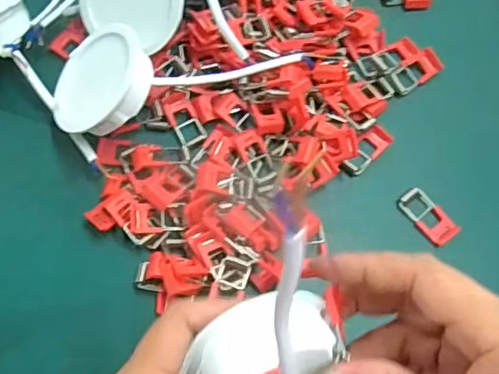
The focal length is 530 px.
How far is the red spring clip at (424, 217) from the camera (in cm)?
32.7
